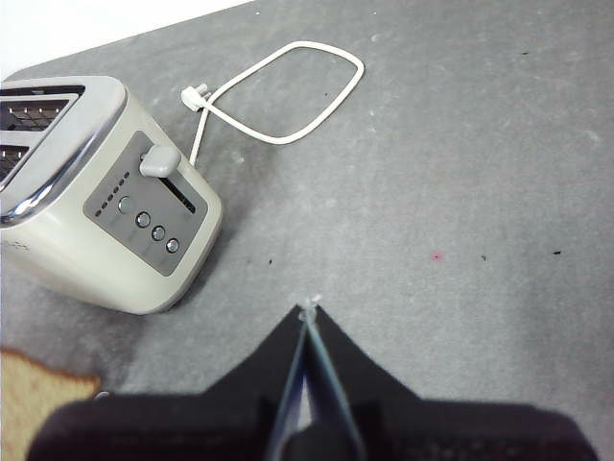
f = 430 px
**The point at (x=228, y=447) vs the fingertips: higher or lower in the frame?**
Lower.

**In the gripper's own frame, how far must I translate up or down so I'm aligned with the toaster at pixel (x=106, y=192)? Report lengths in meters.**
Down by 0.021 metres.

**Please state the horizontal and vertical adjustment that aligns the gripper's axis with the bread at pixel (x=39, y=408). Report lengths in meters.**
Left by 0.248 metres and down by 0.221 metres.

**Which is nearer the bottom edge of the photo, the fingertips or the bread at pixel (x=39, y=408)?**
The bread at pixel (x=39, y=408).

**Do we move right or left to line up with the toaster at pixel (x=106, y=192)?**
Left.

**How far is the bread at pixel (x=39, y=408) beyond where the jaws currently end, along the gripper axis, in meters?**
About 0.192 metres.

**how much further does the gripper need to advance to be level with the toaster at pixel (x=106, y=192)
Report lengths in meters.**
About 0.203 metres.

